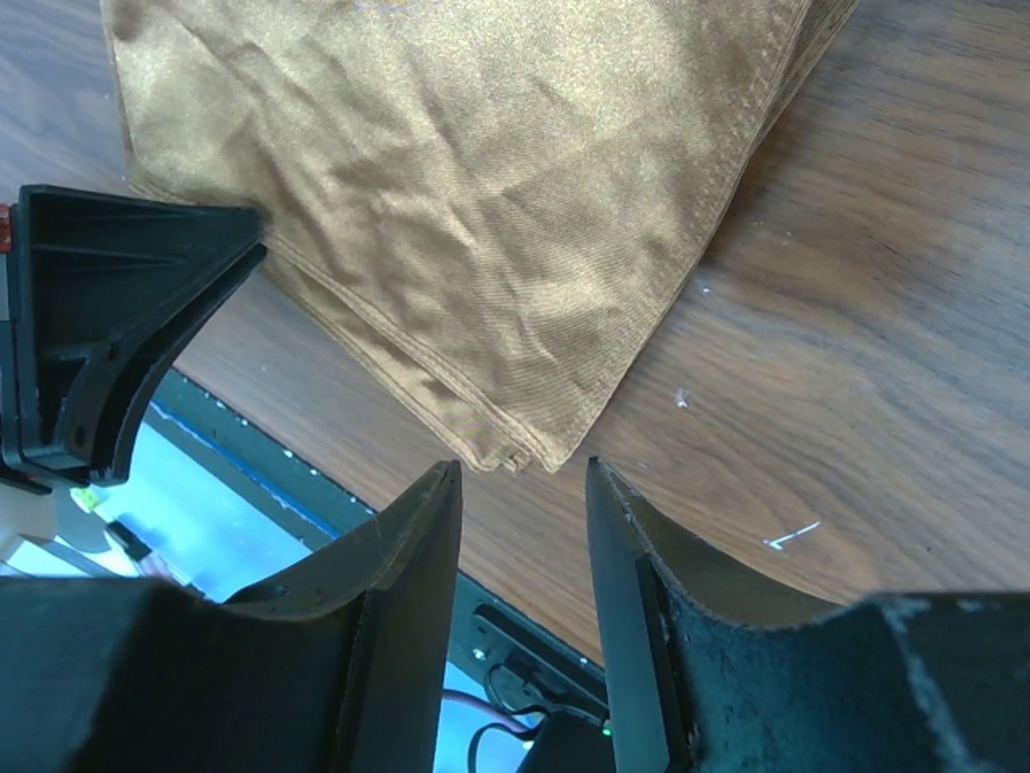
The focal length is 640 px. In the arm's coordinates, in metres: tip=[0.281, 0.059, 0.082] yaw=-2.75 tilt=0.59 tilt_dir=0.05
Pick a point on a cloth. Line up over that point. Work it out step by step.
Cloth: pixel (491, 184)
Going straight down, the gripper lands at: (651, 324)
Offset right in the image ≈ -0.058 m
Offset up in the image ≈ 0.034 m
Image right, in the arm's axes = (cos(yaw), sin(yaw)) = (cos(-2.75), sin(-2.75)) = (-0.924, -0.382)
Image up, in the arm's axes = (-sin(yaw), cos(yaw)) = (0.382, -0.924)
Move = offset right · image right + offset up · image up = -0.058 · (-0.924, -0.382) + 0.034 · (0.382, -0.924) = (0.067, -0.009) m
Goal = tip + move = (0.281, 0.059) + (0.067, -0.009) = (0.348, 0.050) m
Distance to move = √(0.067² + (-0.009)²) = 0.068 m
Already lined up (within 0.02 m)? 0.068 ≥ 0.02, so no
